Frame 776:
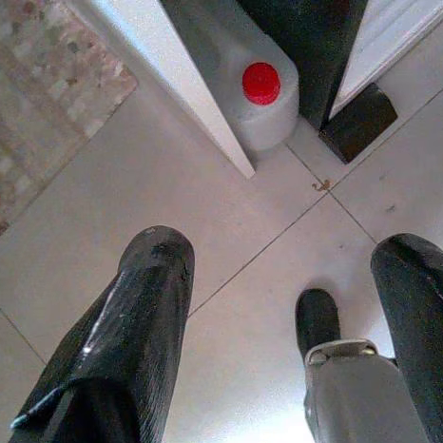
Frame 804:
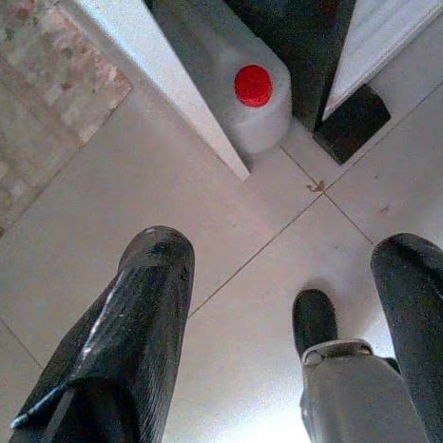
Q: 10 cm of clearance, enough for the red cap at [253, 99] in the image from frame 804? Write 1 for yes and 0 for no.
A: 1
